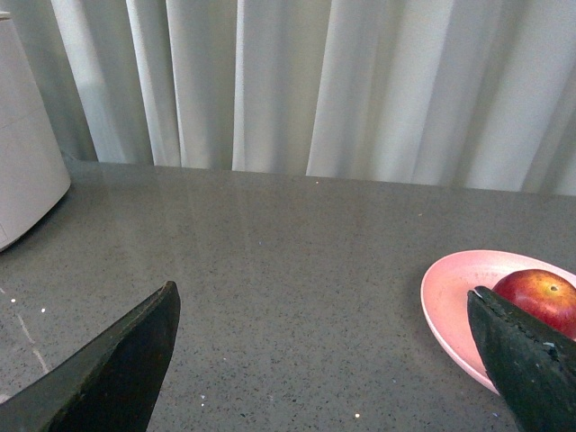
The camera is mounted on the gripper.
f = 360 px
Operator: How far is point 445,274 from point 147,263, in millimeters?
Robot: about 398 mm
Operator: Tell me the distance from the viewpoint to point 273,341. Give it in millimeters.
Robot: about 382 mm
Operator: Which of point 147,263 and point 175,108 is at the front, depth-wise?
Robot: point 147,263
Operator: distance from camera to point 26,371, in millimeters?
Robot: about 350 mm
